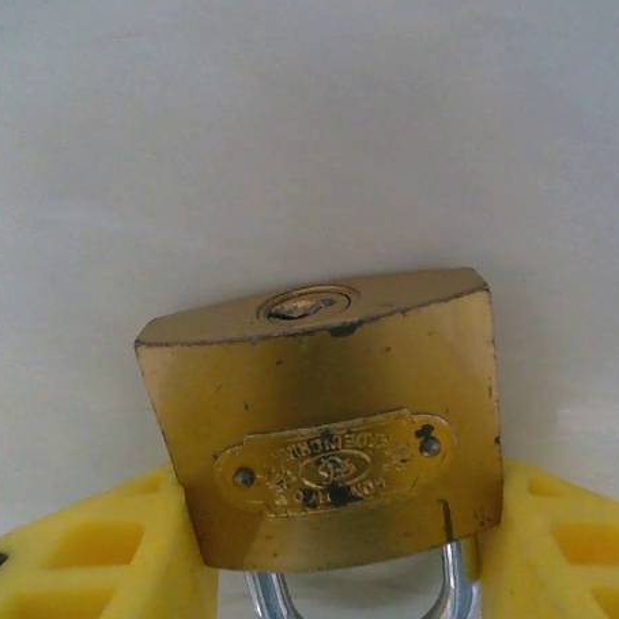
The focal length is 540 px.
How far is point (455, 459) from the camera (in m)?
0.071
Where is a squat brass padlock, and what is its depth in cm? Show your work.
Position in the image: (327, 414)
Edges: (170, 455), (495, 396)
Span in the image = sqrt((495 - 170)^2 + (455 - 396)^2) = 330 px
True span: about 4.5 cm
Depth = focal length * true span / span in the image = 540 * 4.5 / 330 = 7.4 cm
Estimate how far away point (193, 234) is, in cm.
8.1
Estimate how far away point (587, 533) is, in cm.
6.7
